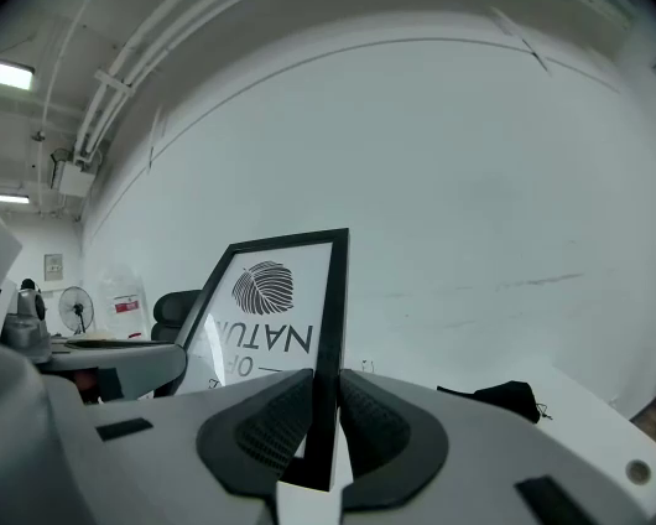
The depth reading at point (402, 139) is 0.555m.
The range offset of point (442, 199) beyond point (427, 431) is 0.477m.
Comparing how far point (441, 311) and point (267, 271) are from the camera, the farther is point (441, 311).
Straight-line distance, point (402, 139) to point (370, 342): 0.687m.
